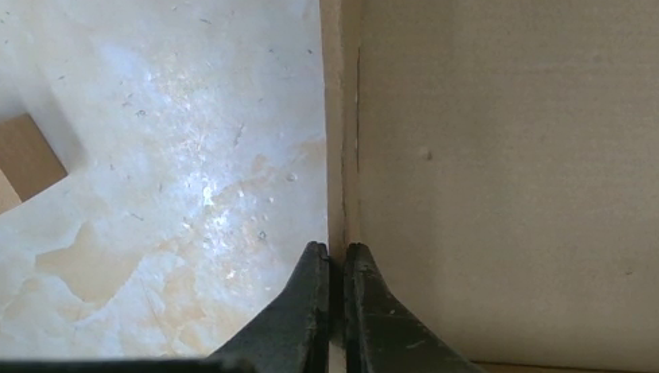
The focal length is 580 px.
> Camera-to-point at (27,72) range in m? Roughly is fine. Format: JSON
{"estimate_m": 0.19}
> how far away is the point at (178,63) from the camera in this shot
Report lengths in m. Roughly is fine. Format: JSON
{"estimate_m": 0.18}
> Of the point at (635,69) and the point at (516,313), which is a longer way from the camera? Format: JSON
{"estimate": "point at (516,313)"}
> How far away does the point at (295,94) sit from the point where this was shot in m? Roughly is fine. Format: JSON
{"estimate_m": 0.18}
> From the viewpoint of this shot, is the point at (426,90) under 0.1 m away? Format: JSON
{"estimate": false}
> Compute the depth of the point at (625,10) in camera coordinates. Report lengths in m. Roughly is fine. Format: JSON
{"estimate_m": 0.16}
